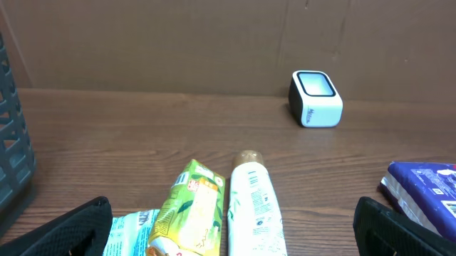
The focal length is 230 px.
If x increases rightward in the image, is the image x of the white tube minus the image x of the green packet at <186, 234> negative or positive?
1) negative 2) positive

2) positive

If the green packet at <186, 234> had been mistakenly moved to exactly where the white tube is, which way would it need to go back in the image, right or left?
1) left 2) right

1) left

